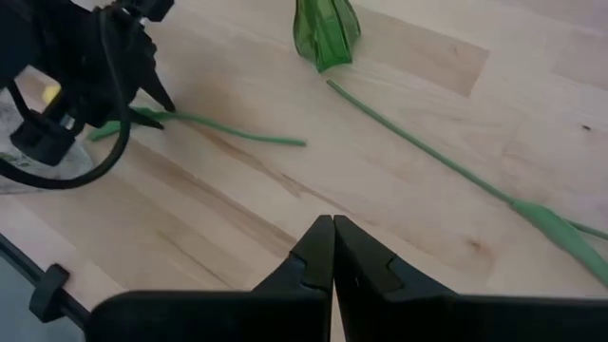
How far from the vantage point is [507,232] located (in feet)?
0.813

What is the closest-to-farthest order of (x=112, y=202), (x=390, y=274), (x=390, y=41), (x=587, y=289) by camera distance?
(x=390, y=274) → (x=587, y=289) → (x=390, y=41) → (x=112, y=202)

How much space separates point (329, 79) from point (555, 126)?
0.657 feet

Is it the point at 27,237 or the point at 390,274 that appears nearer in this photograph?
the point at 390,274

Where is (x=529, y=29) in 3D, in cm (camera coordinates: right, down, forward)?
(19.8, -12.7, 26.8)

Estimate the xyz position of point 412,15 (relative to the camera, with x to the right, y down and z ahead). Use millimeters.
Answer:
(104, -153, 295)

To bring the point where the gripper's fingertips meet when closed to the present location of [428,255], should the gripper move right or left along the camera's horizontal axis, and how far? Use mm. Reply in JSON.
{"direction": "right", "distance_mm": 94}

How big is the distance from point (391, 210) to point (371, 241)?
0.654 feet

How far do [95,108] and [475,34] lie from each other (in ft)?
1.136

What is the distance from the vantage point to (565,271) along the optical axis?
0.234 meters

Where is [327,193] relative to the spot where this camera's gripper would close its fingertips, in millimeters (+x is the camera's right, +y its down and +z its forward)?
(9, 1, 178)

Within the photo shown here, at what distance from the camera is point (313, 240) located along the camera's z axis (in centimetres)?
8.1

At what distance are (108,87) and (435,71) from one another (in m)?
0.289

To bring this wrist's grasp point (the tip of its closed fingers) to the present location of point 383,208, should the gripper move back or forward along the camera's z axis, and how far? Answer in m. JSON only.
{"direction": "forward", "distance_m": 0.164}

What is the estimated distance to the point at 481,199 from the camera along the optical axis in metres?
0.257

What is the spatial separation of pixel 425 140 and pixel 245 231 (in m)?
0.189

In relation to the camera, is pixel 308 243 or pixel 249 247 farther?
pixel 249 247

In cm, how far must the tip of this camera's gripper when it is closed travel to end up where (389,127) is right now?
19.5

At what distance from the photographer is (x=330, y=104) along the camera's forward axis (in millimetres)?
300

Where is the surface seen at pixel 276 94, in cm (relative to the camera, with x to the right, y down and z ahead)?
(-3.0, -8.0, 31.5)

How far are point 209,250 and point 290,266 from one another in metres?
0.262

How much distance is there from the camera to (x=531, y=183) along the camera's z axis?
0.250 m

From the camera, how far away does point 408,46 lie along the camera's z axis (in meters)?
0.291

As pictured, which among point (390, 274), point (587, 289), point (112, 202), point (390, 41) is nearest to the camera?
point (390, 274)

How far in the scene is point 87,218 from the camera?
34.3 cm

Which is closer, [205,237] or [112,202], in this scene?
[205,237]

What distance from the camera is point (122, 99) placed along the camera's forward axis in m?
0.263
